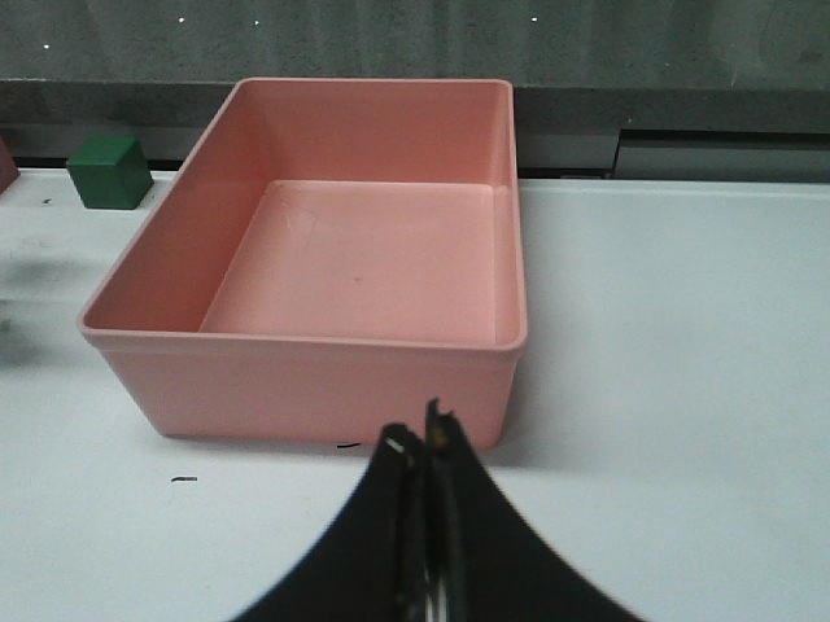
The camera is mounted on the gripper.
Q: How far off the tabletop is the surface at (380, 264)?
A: Its height is 0.0cm.
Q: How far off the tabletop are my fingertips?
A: The drop is 23.9cm.
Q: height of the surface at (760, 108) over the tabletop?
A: It's 7.9cm up.
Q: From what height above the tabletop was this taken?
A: The camera is at 34.1cm.
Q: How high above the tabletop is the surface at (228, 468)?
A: It's 0.0cm up.
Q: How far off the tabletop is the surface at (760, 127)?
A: It's 6.1cm up.
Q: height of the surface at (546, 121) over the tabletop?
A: It's 6.1cm up.
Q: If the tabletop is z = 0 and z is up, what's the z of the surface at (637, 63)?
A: It's 9.5cm up.
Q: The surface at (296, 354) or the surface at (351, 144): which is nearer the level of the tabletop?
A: It's the surface at (351, 144).
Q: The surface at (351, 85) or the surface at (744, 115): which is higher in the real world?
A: The surface at (351, 85) is higher.
